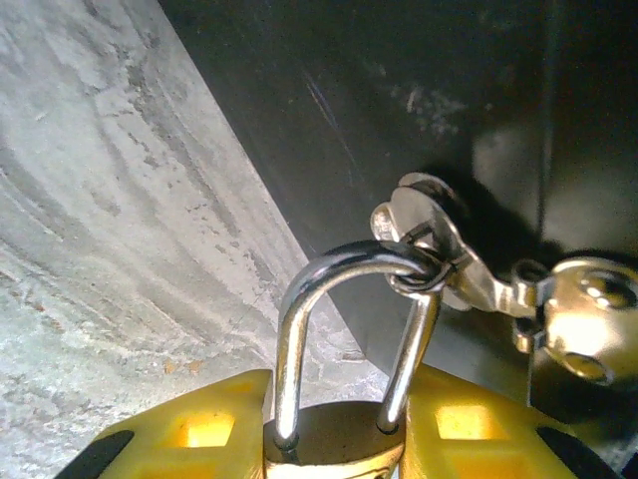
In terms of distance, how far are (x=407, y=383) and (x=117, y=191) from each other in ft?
0.221

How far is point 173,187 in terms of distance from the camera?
0.086 meters

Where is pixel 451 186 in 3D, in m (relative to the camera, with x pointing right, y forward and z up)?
(0.019, 0.058, 0.008)

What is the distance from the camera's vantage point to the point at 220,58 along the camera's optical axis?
7.3 centimetres

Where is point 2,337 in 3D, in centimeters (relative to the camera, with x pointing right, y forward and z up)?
(-6.2, 7.5, -1.9)

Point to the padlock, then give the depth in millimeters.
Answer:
(329, 450), 70 millimeters

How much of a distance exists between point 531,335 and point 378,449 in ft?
0.109

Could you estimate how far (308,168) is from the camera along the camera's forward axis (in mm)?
83

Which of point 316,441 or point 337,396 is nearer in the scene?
point 316,441

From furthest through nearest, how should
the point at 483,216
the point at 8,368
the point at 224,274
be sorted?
the point at 224,274
the point at 8,368
the point at 483,216

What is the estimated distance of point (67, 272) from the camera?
78 mm

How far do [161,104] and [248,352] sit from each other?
7.6 cm

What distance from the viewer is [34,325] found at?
0.078 m

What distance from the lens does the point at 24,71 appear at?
0.063 m

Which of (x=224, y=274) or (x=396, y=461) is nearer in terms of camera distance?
(x=396, y=461)

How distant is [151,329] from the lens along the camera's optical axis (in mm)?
95

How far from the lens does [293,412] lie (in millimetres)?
68

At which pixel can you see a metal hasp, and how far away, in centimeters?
(469, 274), 6.0 centimeters

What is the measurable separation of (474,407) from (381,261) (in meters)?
0.035
